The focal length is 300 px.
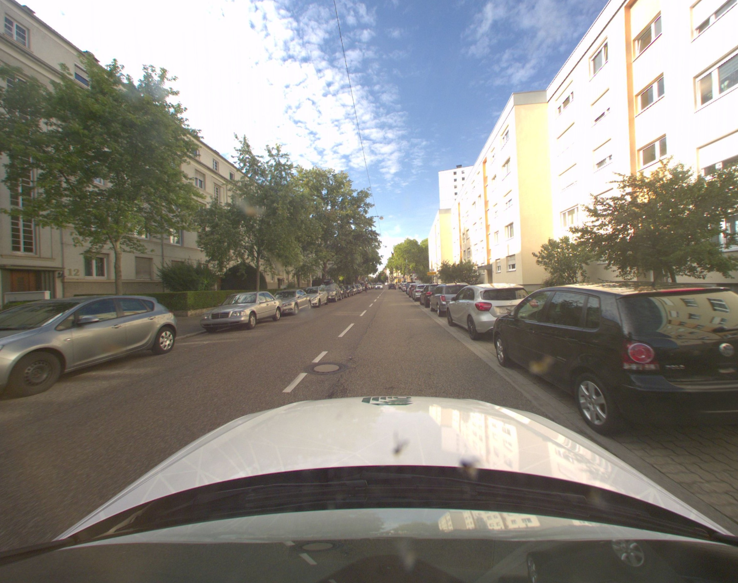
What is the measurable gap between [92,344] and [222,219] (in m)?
17.3

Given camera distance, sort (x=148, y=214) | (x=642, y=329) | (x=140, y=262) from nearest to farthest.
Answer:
(x=642, y=329) < (x=148, y=214) < (x=140, y=262)

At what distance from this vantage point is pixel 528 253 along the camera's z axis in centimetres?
2310

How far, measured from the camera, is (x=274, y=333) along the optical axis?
9.65m

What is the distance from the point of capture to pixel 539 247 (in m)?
22.9

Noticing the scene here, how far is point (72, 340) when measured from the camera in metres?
5.50

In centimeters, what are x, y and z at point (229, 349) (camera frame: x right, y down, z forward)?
(-321, 133, 722)

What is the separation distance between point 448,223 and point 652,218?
52.8 m

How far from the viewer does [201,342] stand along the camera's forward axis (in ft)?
28.9

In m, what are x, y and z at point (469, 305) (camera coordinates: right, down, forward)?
(2.71, 0.37, 8.00)

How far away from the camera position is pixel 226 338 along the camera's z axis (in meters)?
9.17

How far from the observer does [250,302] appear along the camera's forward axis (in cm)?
1194

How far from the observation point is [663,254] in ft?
29.3

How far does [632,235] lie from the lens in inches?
366

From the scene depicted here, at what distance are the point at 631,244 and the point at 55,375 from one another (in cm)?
1475

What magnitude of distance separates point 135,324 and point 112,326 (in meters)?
0.61

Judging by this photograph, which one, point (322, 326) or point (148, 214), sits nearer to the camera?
point (322, 326)

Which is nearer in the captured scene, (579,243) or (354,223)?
(579,243)

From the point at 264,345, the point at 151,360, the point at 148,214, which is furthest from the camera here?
the point at 148,214

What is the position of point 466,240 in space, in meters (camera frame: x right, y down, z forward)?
(15.06, -7.75, 45.41)

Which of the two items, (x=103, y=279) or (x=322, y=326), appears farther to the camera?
(x=103, y=279)

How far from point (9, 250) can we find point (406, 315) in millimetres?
19732

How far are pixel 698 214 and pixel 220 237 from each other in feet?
78.2
